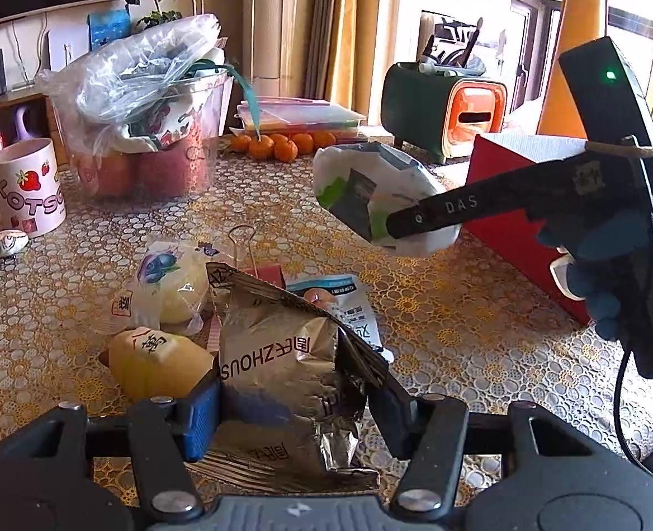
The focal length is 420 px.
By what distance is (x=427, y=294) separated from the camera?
355mm

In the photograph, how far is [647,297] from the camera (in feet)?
0.508

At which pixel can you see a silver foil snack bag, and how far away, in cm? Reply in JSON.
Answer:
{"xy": [285, 368], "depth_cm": 12.6}

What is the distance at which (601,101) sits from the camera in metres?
0.139

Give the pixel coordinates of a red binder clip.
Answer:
(268, 275)

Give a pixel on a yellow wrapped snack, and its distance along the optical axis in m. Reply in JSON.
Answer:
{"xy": [159, 361], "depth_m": 0.205}

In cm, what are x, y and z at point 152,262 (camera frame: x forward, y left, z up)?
(28.6, 12.6, 0.3)

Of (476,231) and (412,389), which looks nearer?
(412,389)

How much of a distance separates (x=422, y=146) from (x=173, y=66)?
0.395m

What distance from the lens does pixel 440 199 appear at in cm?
22.6

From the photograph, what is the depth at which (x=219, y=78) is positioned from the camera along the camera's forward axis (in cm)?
46.0

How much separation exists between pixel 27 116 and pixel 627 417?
6.131 feet

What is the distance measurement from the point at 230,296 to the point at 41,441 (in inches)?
3.57

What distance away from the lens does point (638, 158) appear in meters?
0.123

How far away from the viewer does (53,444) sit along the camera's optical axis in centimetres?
7.2

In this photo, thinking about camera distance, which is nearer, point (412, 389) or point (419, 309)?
point (412, 389)

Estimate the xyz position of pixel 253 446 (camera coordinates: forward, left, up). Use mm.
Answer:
(126, 23, -59)

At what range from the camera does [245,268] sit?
1.197 feet

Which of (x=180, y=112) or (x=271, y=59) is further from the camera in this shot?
(x=271, y=59)

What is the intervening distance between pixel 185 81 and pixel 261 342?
404 millimetres
